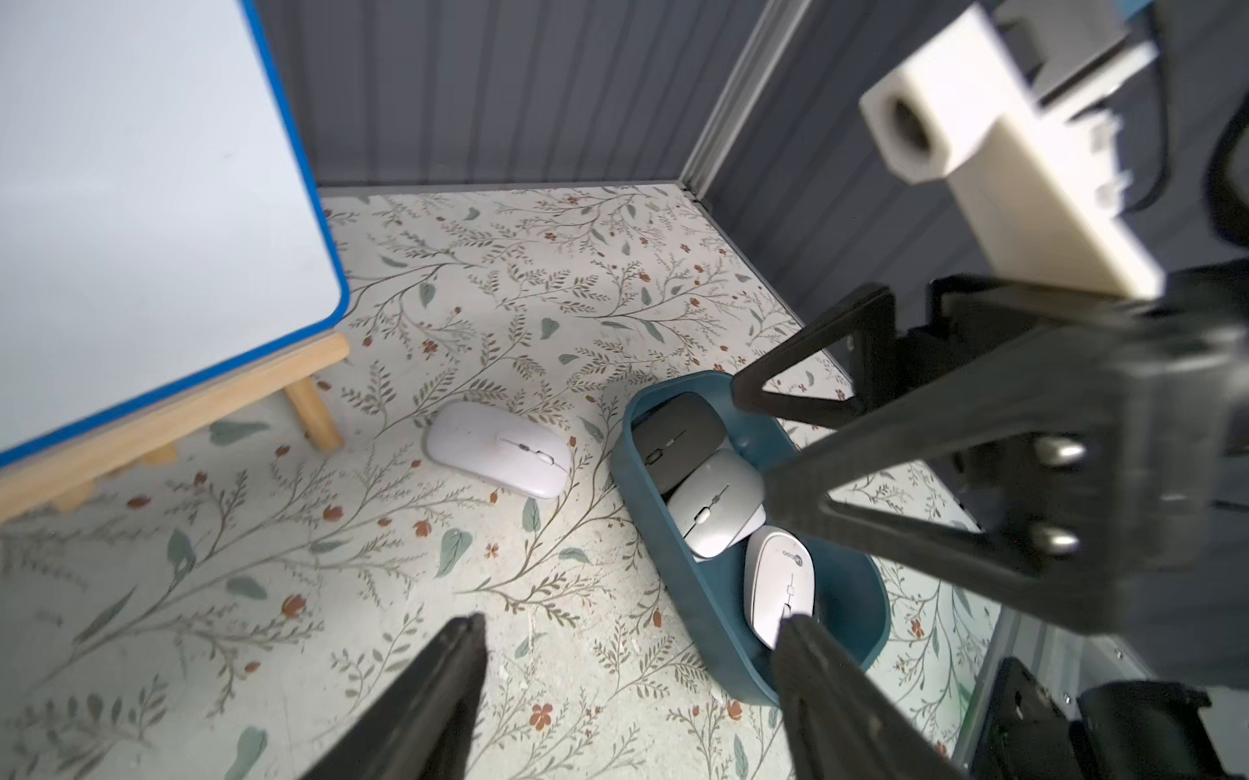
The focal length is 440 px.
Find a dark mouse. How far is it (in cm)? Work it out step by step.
Position in the image: (678, 437)
Edge pixels: (652, 412), (698, 465)
Apparent size = √((698 - 652)² + (465 - 412)²) = 70 px
Real size ≈ 5.7 cm
Distance from the camera = focal length × real size / apparent size = 440 × 5.7 / 70 = 35.8 cm
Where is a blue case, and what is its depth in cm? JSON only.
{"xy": [704, 586], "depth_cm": 28.9}
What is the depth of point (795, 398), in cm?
20.3
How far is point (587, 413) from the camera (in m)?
0.415
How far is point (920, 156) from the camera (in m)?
0.126
